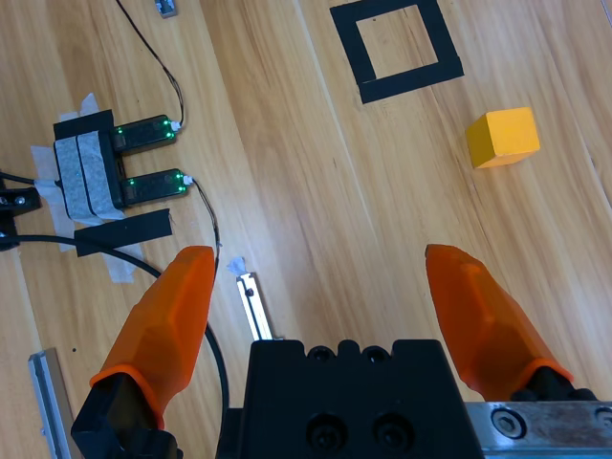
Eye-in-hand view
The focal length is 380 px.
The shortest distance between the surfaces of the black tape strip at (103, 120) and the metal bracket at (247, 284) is 18.2cm.
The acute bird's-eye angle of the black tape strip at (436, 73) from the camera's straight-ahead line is 68°.
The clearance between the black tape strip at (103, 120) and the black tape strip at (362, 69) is 22.7cm.
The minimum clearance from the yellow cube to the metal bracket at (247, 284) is 22.1cm.
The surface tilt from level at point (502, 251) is 0°.
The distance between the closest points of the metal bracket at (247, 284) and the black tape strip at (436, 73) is 19.0cm.
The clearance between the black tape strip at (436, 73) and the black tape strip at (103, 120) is 23.1cm.
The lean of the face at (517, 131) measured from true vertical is 89°.
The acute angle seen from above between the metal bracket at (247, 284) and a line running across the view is 72°.
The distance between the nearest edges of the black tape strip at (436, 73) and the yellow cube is 5.4cm.
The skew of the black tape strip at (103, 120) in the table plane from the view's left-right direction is 10°.
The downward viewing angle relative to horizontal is 84°.
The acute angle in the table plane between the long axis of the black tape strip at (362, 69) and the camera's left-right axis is 73°.
